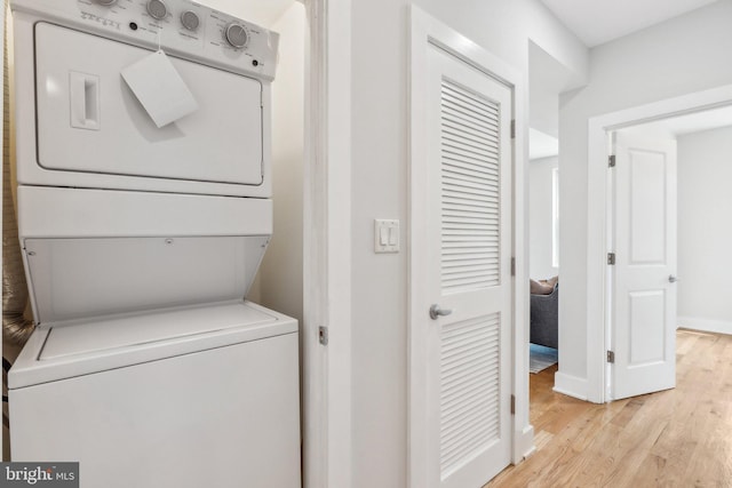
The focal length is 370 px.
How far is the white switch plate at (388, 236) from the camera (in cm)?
132.7
